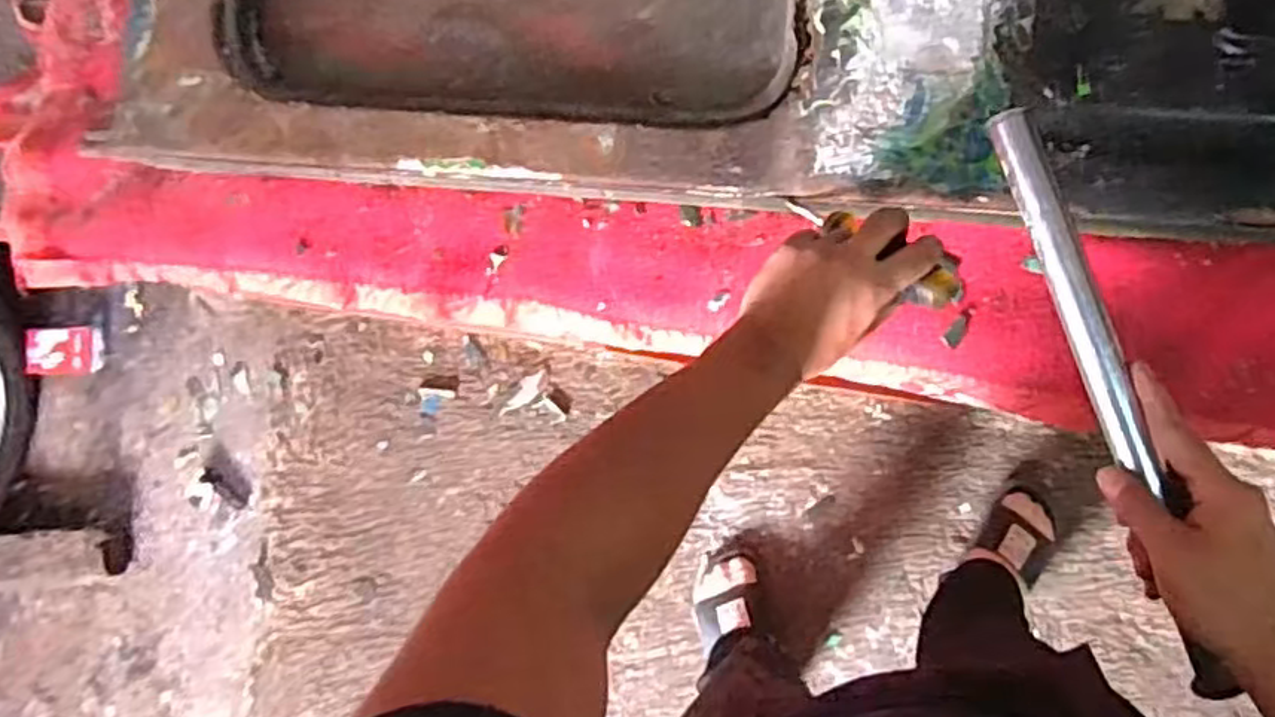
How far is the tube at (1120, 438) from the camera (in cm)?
48.1
